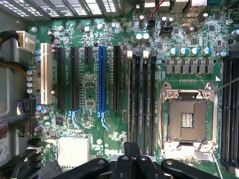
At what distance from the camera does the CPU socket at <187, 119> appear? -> 20.0 cm
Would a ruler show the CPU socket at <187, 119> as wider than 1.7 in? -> Yes
